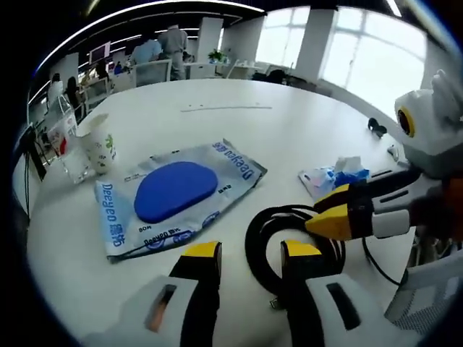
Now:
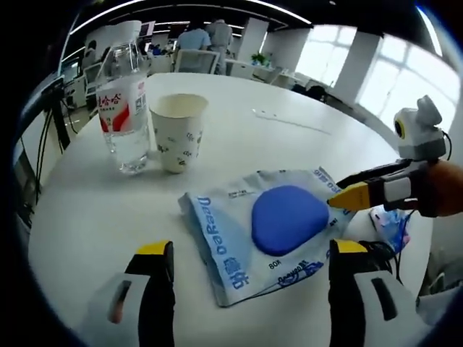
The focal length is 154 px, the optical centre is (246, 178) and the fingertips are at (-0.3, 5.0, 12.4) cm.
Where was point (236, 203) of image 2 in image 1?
[129, 184]
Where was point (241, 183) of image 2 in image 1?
[136, 168]
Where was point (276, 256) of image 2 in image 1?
[150, 223]
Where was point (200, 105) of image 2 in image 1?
[99, 121]
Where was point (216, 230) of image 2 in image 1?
[112, 205]
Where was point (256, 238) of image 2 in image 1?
[136, 209]
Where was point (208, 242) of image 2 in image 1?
[101, 212]
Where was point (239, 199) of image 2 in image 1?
[131, 181]
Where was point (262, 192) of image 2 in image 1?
[150, 172]
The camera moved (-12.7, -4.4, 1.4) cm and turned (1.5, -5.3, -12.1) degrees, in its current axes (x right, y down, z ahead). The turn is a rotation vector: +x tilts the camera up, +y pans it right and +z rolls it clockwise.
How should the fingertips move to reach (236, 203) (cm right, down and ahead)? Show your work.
Match in image 1: (129, 184)
Lens distortion: too large to triangulate
Depth by eye ≈ 16.0 cm
Right of the camera = (x - centre x) · depth / focal length = (236 - 246) · 16.0 / 154 = -1.0 cm
Down from the camera = (y - centre y) · depth / focal length = (203 - 178) · 16.0 / 154 = 2.6 cm
Offset = (right, down, depth) - fingertips = (-1.0, 2.6, 16.0) - (-0.3, 5.0, 12.4) = (-0.7, -2.4, 3.6) cm
Between the fingers? no
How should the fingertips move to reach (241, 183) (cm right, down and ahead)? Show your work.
Match in image 1: (136, 168)
Lens distortion: too large to triangulate
Depth by eye ≈ 17.6 cm
Right of the camera = (x - centre x) · depth / focal length = (241 - 246) · 17.6 / 154 = -0.6 cm
Down from the camera = (y - centre y) · depth / focal length = (183 - 178) · 17.6 / 154 = 0.6 cm
Offset = (right, down, depth) - fingertips = (-0.6, 0.6, 17.6) - (-0.3, 5.0, 12.4) = (-0.3, -4.4, 5.2) cm
Between the fingers? no
